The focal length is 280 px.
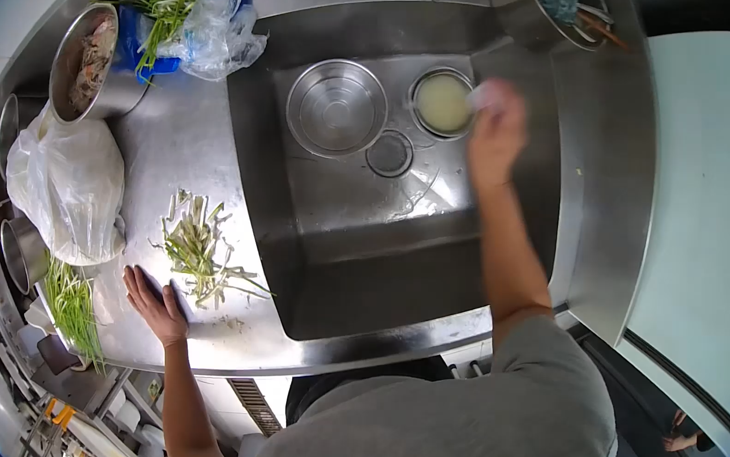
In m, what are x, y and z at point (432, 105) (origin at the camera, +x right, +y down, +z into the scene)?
(0.146, -0.266, 0.562)

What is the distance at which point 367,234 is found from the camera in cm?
71.8

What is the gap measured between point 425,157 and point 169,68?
0.58m

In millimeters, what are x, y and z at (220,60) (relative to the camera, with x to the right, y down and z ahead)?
(-192, -220, 290)

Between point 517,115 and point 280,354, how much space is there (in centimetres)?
51.9

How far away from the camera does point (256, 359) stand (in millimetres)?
457

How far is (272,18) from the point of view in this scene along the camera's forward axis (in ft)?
1.50

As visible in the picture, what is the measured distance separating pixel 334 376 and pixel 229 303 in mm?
211

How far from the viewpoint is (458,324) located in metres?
0.47

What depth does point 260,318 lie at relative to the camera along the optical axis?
430 millimetres

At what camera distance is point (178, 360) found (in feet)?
1.22

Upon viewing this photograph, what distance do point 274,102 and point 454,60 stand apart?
45.2 centimetres

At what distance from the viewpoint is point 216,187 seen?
359 mm

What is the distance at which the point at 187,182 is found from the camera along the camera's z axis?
0.35 meters

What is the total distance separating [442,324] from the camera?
1.536 ft

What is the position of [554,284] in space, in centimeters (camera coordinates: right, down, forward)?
(38.2, 11.5, 47.1)
